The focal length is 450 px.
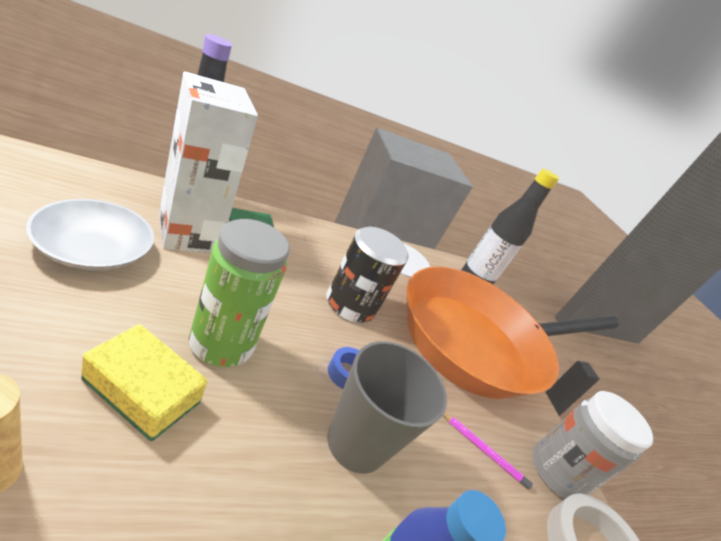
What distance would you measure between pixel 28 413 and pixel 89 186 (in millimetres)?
342

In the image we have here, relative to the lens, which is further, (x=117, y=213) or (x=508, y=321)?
(x=508, y=321)

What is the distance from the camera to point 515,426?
0.559m

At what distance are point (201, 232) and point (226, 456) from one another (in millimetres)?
282

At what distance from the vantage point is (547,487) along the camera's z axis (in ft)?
1.649

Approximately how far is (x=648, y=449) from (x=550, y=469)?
2.188m

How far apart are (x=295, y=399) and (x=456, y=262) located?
1.573ft

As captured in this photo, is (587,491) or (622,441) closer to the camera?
(622,441)

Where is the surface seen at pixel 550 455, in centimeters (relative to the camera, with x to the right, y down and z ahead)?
(21.1, 20.6, 49.5)

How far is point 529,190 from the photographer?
681 mm

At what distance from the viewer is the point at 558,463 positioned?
48.6 centimetres

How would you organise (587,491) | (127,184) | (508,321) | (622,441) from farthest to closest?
(508,321) > (127,184) > (587,491) > (622,441)

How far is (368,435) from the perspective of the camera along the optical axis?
378mm

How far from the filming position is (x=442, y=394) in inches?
15.83

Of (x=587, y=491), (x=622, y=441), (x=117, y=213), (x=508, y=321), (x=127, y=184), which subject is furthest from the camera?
(x=508, y=321)

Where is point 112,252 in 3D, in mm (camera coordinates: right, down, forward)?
(-284, -21, 509)

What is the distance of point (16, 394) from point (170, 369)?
0.406ft

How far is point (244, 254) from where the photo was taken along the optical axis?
37.3 centimetres

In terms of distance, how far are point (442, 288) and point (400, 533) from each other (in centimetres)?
47.4

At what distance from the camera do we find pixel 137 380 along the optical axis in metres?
0.368

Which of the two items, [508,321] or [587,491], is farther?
[508,321]

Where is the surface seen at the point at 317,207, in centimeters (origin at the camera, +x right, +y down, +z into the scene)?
(-26.4, -38.6, 274.6)

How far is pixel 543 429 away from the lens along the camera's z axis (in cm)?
57.6
